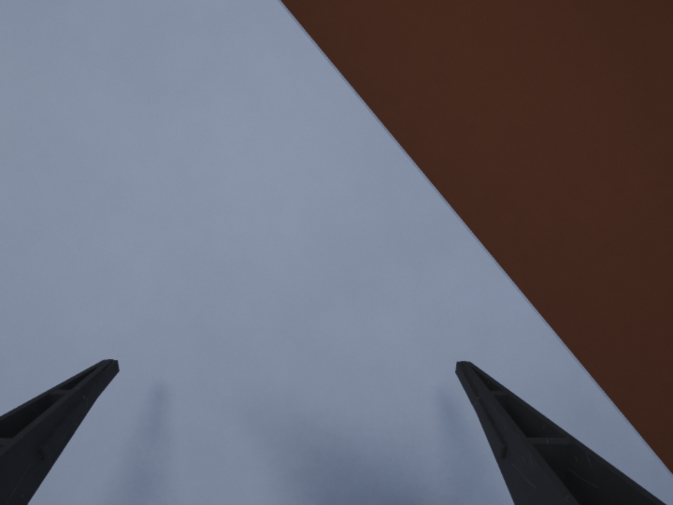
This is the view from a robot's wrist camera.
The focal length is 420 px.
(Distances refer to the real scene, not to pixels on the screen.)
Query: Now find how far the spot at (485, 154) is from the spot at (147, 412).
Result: roughly 104 centimetres
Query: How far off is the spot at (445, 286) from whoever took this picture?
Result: roughly 18 centimetres
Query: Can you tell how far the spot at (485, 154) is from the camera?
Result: roughly 105 centimetres
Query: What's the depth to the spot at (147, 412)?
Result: roughly 17 centimetres
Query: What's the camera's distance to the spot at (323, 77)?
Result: roughly 19 centimetres
